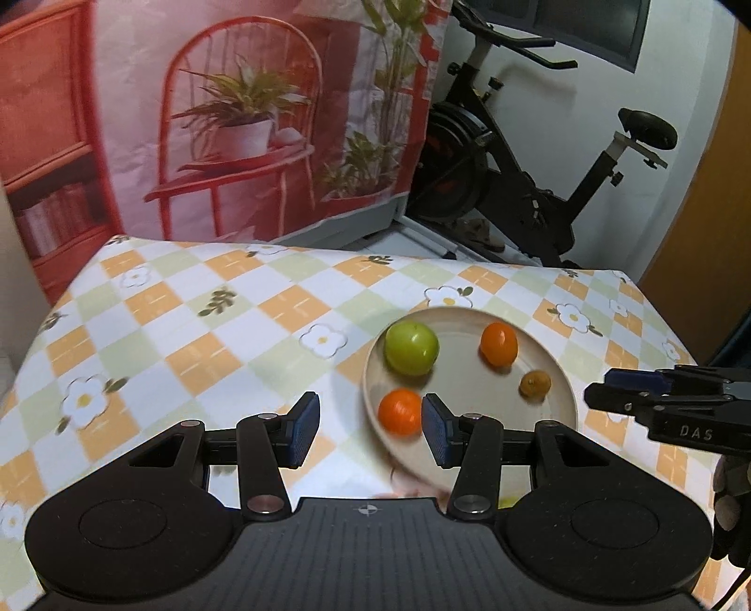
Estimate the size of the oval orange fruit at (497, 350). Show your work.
Actual size ≈ 4.6 cm
Edges: (493, 369), (504, 322)
Size in the image = √((504 − 493)² + (369 − 322)²) = 48 px
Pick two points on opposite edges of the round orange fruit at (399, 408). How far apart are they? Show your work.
Actual size ≈ 3.7 cm
Edges: (399, 388), (399, 437)
Size in the image = 437 − 388 = 49 px
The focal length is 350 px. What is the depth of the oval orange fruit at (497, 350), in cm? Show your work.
Distance from the camera = focal length × actual size ÷ size in the image = 350 × 4.6 ÷ 48 = 33.5 cm
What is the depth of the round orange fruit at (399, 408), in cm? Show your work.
Distance from the camera = focal length × actual size ÷ size in the image = 350 × 3.7 ÷ 49 = 26.4 cm
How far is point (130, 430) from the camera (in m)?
0.226
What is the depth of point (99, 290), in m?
0.329
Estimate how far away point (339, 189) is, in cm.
102.5
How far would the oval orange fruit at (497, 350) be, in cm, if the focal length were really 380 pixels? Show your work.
Distance from the camera = focal length × actual size ÷ size in the image = 380 × 4.6 ÷ 48 = 36.4 cm
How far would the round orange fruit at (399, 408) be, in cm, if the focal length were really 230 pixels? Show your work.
Distance from the camera = focal length × actual size ÷ size in the image = 230 × 3.7 ÷ 49 = 17.4 cm
